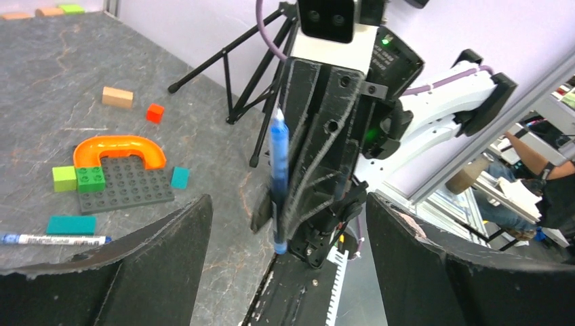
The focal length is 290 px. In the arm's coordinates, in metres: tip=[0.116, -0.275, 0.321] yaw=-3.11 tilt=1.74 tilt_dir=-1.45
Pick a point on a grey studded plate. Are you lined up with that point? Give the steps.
Grey studded plate: pixel (129, 195)
Going straight down, the gripper lands: below the image
Error right in the image ≈ -0.126 m
Error up in the image ≈ 0.208 m
Image right, in the arm's axes = (cos(yaw), sin(yaw)) = (cos(-3.11), sin(-3.11)) = (-1.000, -0.032)
Image up, in the arm's axes = (-sin(yaw), cos(yaw)) = (0.032, -1.000)
Move = error right · image right + error up · image up = -0.126 · (-1.000, -0.032) + 0.208 · (0.032, -1.000) = (0.133, -0.204) m
New position = tip + move = (0.116, -0.275) + (0.133, -0.204) = (0.249, -0.479) m
Length of the move = √(0.133² + (-0.204)²) = 0.244 m
Lined up (within 0.02 m)? 0.244 ≥ 0.02, so no
